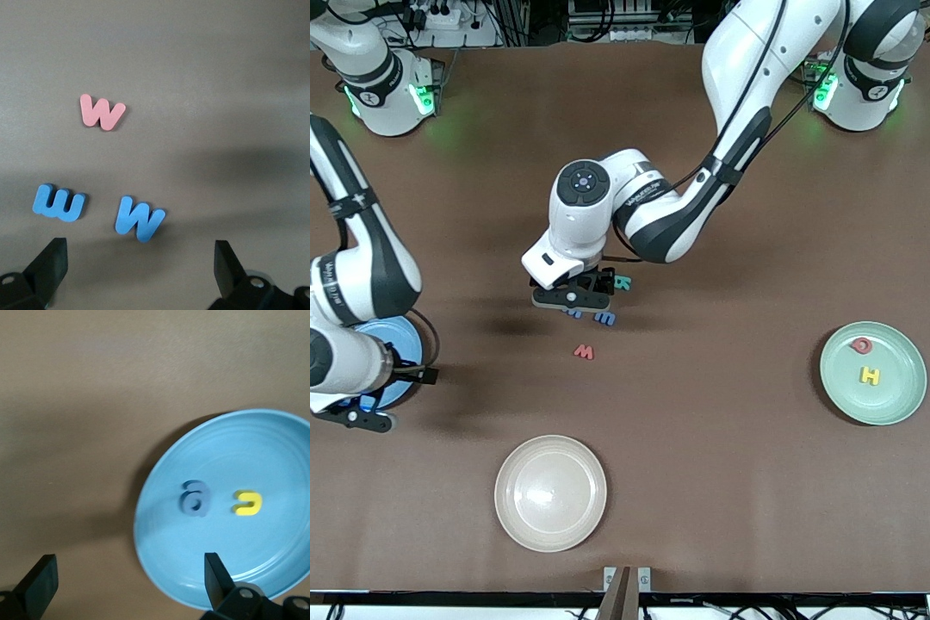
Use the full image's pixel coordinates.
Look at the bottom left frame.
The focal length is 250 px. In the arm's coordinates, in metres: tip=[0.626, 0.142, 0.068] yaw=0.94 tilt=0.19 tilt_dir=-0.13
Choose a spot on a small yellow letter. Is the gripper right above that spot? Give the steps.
Small yellow letter: pixel (247, 503)
Spot straight below the gripper: (128, 509)
Error right in the picture ≈ 0.112 m
Error up in the picture ≈ 0.003 m
Picture right, in the arm's axes = (cos(yaw), sin(yaw)) = (cos(0.94), sin(0.94)) = (0.590, 0.808)
Picture up, in the arm's axes = (-sin(yaw), cos(yaw)) = (-0.808, 0.590)
Move = error right × picture right + error up × picture up = 0.112 × (0.590, 0.808) + 0.003 × (-0.808, 0.590) = (0.064, 0.092) m
Target = tip + move = (0.626, 0.142) + (0.064, 0.092) = (0.690, 0.234) m
Length of the move = √(0.064² + 0.092²) = 0.112 m
Lined up (within 0.02 m)? 0.112 ≥ 0.02, so no
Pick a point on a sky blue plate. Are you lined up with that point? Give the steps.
Sky blue plate: pixel (302, 459)
Spot straight below the gripper: (128, 509)
Error right in the picture ≈ 0.161 m
Error up in the picture ≈ 0.044 m
Picture right, in the arm's axes = (cos(yaw), sin(yaw)) = (cos(0.94), sin(0.94)) = (0.590, 0.808)
Picture up, in the arm's axes = (-sin(yaw), cos(yaw)) = (-0.808, 0.590)
Move = error right × picture right + error up × picture up = 0.161 × (0.590, 0.808) + 0.044 × (-0.808, 0.590) = (0.059, 0.156) m
Target = tip + move = (0.626, 0.142) + (0.059, 0.156) = (0.685, 0.298) m
Length of the move = √(0.059² + 0.156²) = 0.167 m
Lined up (within 0.02 m)? 0.167 ≥ 0.02, so no
